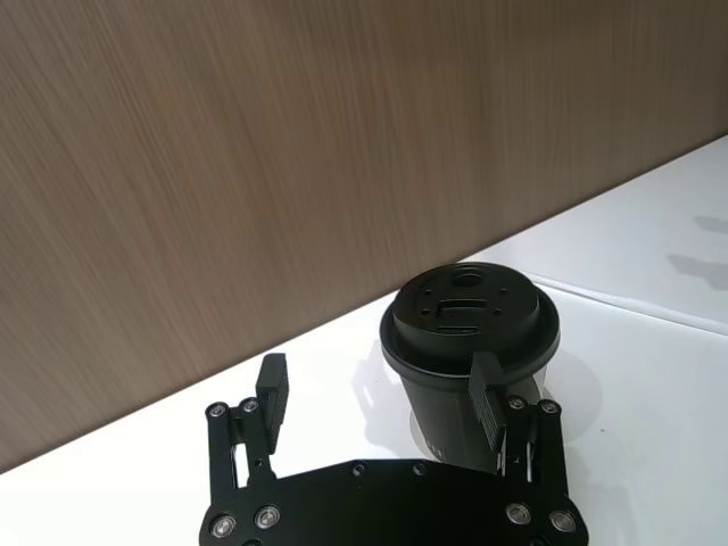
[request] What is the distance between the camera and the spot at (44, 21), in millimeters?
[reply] Close to 242 millimeters.
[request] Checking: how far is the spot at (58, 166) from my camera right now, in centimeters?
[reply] Approximately 27.2 centimeters.
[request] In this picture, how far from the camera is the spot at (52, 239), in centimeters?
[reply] Around 28.6 centimeters.
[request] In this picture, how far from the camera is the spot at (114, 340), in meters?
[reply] Around 0.330 meters.
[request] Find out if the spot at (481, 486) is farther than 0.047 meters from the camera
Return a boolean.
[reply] True
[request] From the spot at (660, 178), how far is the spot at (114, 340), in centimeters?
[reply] Approximately 58.1 centimeters.
